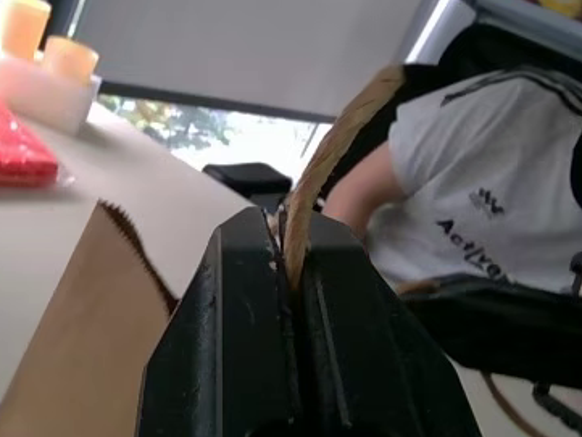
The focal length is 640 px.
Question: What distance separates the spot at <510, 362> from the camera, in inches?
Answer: 8.5 in

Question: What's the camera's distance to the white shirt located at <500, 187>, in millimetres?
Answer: 904 mm

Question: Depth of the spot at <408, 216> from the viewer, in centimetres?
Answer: 95.2 cm

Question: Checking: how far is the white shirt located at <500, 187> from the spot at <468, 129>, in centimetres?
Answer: 9.0 cm

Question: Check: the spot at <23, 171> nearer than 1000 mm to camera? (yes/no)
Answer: Yes

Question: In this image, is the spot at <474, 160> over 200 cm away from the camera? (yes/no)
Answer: No

